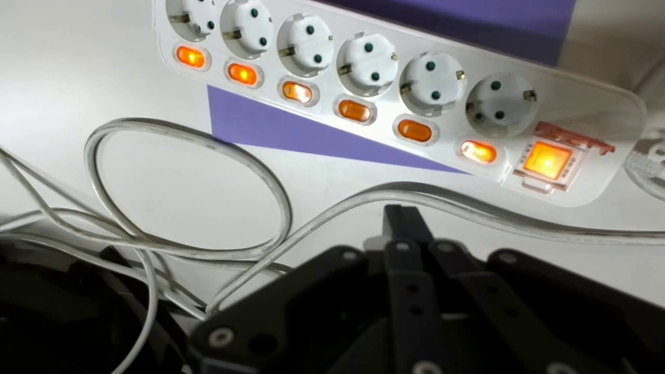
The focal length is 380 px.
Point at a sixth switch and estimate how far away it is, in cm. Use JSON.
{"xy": [478, 151], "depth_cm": 24.2}
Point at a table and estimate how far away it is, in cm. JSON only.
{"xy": [51, 89], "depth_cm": 37.0}
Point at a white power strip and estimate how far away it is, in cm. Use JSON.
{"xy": [385, 111], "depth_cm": 24.9}
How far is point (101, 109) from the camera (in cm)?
36.4
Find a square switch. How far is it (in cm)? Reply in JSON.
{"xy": [547, 159], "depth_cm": 23.1}
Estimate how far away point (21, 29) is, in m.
0.35
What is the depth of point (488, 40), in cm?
24.8
